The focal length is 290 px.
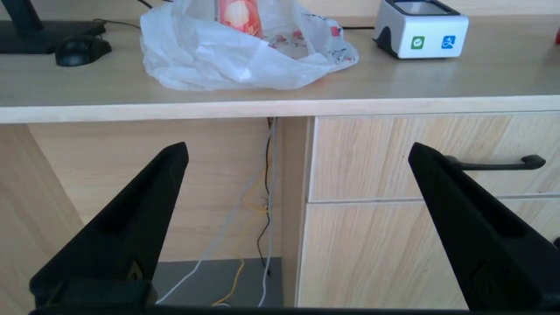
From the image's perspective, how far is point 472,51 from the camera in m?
0.462

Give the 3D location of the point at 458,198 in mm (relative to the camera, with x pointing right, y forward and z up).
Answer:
(60, 93, -12)

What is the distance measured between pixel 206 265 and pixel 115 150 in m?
0.588

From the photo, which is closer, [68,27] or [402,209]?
[402,209]

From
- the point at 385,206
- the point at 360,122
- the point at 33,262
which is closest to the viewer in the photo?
the point at 360,122

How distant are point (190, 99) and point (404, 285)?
570mm

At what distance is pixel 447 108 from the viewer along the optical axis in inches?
13.52

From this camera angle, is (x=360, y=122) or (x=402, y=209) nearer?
(x=360, y=122)

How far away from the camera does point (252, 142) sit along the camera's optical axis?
0.851 m

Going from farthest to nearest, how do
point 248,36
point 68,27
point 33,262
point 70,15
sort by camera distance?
point 33,262 → point 70,15 → point 68,27 → point 248,36

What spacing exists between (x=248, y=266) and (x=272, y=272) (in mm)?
103

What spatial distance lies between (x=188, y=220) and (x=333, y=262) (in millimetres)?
704

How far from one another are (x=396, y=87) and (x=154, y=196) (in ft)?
1.097

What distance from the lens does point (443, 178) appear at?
10.2cm

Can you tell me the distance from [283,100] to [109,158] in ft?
2.549

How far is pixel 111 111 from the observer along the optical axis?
326 mm

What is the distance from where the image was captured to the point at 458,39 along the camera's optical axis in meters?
0.408

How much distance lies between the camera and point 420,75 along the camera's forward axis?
380 mm

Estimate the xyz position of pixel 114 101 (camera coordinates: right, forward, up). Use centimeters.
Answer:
(-18.7, 32.7, 7.0)

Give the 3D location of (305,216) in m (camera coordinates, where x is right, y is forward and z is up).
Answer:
(0.047, 0.453, -0.088)

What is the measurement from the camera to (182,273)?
115.3 cm

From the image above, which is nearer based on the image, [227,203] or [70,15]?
[70,15]

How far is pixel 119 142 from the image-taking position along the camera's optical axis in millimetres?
850
